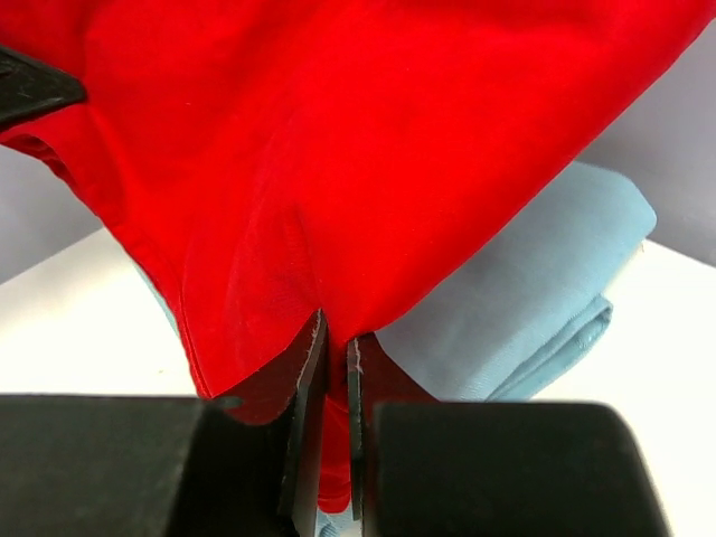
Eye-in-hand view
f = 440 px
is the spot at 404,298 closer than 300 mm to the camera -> Yes.
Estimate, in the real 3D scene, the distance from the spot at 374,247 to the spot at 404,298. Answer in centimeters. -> 1.8 cm.
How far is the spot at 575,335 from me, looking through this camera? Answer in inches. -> 9.0 in.
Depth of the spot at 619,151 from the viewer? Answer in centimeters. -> 27.0 cm.
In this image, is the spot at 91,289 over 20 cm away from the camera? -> Yes.
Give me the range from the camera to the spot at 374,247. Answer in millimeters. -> 132 mm.
